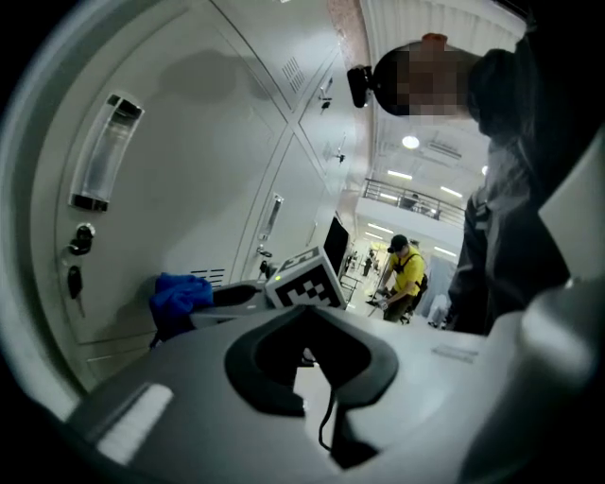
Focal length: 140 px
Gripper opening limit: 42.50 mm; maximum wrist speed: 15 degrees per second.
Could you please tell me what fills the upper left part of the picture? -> It is a light grey locker door.
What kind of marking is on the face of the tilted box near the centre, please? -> A black and white blocky square pattern
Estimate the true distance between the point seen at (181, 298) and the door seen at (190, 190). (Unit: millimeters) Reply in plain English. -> About 130 mm, straight-line.
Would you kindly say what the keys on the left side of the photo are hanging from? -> They are hanging from the lock on the locker door, below the clear label holder.
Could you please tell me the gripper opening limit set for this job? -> The gripper opening limit is 42.50 mm.
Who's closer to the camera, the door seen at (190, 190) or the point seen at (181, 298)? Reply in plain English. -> The point seen at (181, 298) is the nearer one.
